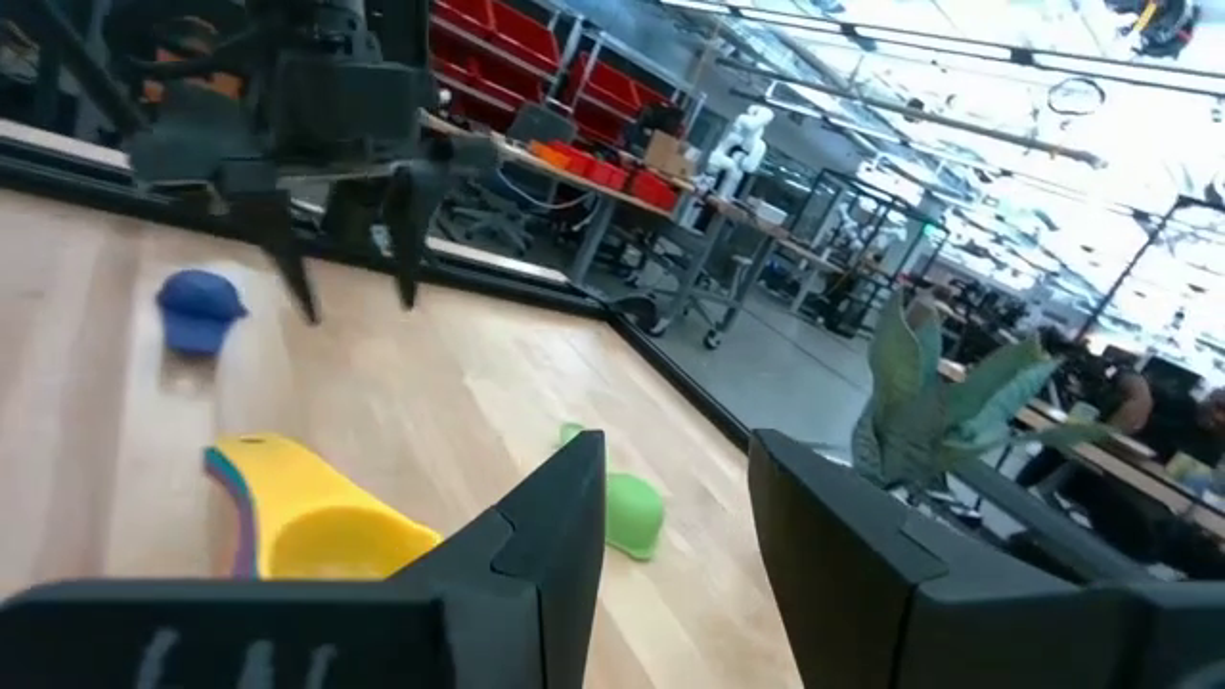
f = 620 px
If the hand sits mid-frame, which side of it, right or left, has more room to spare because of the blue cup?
right

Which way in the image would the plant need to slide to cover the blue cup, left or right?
left

